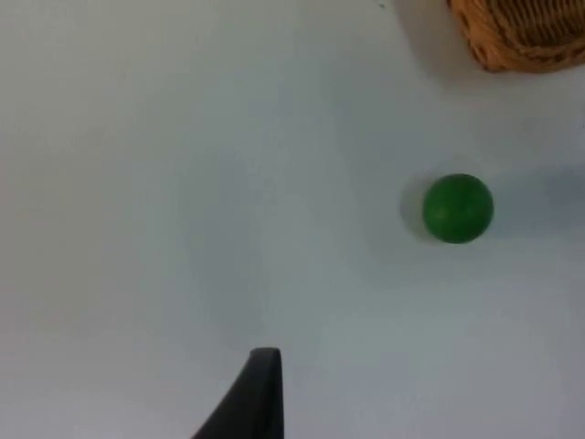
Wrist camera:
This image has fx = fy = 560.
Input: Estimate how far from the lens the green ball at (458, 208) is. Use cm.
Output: 34.6 cm
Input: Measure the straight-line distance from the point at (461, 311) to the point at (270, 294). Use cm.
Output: 12.5 cm
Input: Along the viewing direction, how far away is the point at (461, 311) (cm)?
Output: 36.6 cm
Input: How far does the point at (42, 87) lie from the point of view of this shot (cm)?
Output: 37.0 cm
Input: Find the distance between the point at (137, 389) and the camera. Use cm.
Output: 33.7 cm
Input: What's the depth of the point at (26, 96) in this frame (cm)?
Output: 36.7 cm
